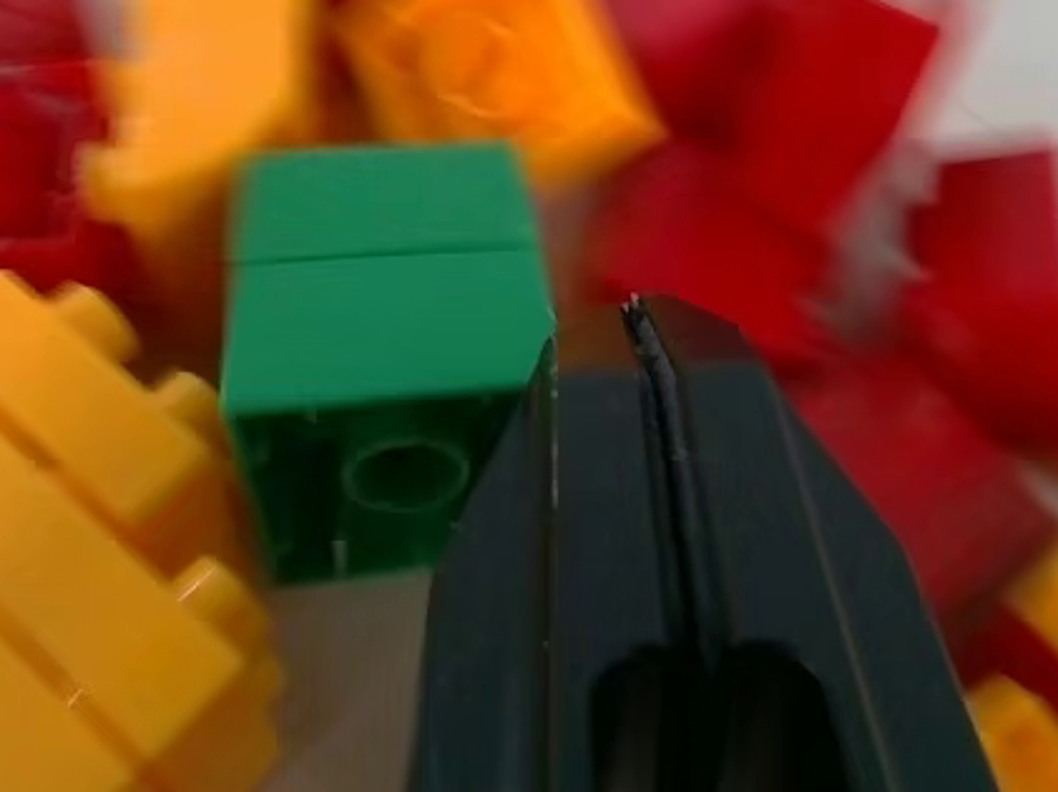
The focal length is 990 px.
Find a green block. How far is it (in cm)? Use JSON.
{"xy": [383, 340], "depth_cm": 9.9}
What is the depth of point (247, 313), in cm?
9.6
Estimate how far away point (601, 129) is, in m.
0.133
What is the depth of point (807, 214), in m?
0.143
